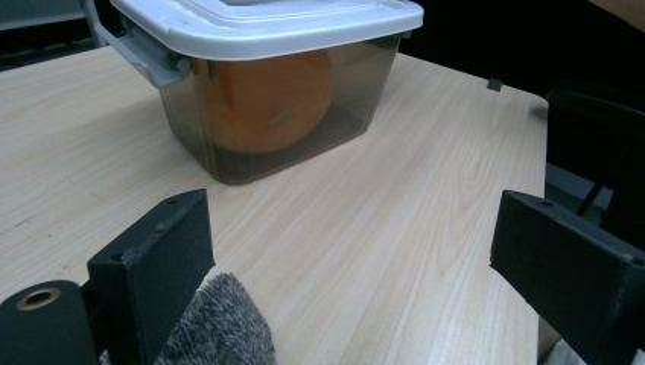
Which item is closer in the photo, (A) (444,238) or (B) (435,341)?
(B) (435,341)

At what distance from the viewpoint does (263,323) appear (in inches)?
7.21

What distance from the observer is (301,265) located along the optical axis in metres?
0.24

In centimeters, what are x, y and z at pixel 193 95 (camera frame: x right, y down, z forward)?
(-9.3, -6.3, 23.8)

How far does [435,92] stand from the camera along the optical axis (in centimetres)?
49.0

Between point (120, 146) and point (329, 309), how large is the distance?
0.25m

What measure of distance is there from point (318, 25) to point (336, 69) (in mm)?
54

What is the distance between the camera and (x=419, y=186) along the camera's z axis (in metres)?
0.32

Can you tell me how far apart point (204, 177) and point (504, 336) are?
10.23 inches

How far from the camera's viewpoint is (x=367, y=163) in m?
0.34

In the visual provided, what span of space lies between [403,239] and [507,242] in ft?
0.60

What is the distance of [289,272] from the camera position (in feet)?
0.76

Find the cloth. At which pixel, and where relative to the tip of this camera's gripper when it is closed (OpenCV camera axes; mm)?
[216,323], offset (-66, 67, 60)

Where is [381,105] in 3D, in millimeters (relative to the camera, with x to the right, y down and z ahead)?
(77, -102, 437)

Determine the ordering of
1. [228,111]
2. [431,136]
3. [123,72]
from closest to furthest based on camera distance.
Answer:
[228,111] < [431,136] < [123,72]

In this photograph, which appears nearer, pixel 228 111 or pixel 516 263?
pixel 516 263

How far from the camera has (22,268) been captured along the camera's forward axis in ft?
0.69

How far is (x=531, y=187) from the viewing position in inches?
13.37
